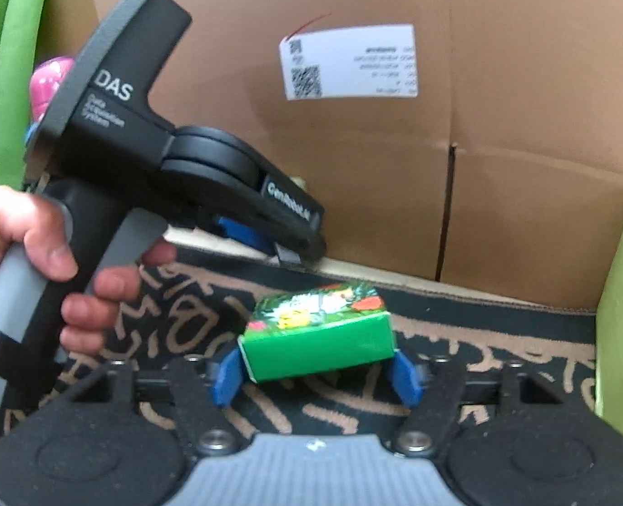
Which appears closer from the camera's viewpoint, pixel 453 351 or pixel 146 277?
pixel 453 351

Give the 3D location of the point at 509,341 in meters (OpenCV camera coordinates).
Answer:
(0.111, 0.049, 0.161)

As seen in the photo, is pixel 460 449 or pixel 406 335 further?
pixel 406 335

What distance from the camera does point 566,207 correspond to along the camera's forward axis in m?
0.149

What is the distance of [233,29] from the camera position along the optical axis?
0.181m

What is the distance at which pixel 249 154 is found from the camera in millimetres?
122

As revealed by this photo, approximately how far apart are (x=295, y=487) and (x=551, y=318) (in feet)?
0.652

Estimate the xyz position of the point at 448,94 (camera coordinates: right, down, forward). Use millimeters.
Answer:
(71, -83, 151)

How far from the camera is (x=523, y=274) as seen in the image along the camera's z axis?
182 mm

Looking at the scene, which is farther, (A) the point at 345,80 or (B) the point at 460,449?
(A) the point at 345,80

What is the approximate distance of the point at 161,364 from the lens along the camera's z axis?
166mm

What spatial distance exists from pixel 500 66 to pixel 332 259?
0.171 m

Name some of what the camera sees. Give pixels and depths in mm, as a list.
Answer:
- green box [319, 336]: 108 mm
- pink bottle [49, 84]: 229 mm
- patterned mat [473, 329]: 173 mm
- white label [351, 61]: 165 mm

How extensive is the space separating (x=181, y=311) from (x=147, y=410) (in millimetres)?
78

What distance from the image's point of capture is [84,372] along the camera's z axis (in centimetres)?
15.9

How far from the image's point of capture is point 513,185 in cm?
16.0

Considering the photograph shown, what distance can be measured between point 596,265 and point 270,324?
19.3 centimetres

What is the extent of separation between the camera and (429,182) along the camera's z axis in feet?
0.602
